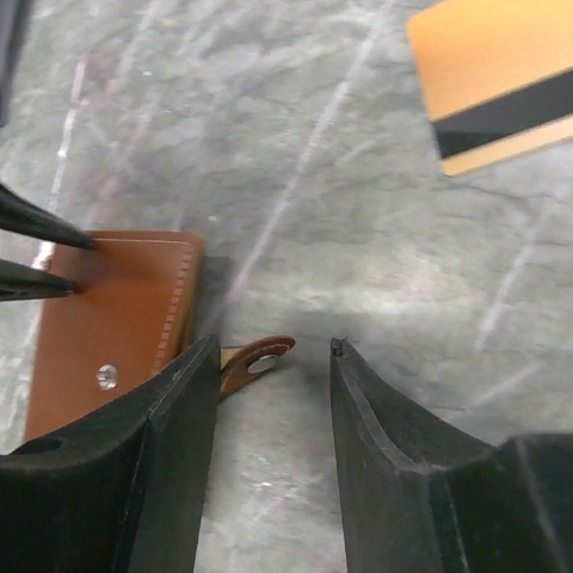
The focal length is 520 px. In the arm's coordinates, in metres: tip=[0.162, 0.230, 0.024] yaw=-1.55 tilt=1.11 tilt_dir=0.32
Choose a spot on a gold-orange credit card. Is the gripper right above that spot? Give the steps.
Gold-orange credit card: pixel (541, 68)
Spot straight below the gripper: (301, 350)
Gap right in the picture: about 0.075 m
Gap up in the picture: about 0.074 m
Picture right, in the arm's axes = (cos(yaw), sin(yaw)) = (cos(-1.55), sin(-1.55)) = (0.021, -1.000)
Picture up, in the arm's axes = (-sin(yaw), cos(yaw)) = (1.000, 0.021)
Move = gap right * picture right + gap up * picture up = 0.075 * (0.021, -1.000) + 0.074 * (1.000, 0.021) = (0.076, -0.073) m
New position = tip + move = (0.162, 0.230) + (0.076, -0.073) = (0.238, 0.157) m
Length of the move = sqrt(0.076^2 + (-0.073)^2) = 0.105 m
Lined up (within 0.02 m)? 0.105 >= 0.02, so no
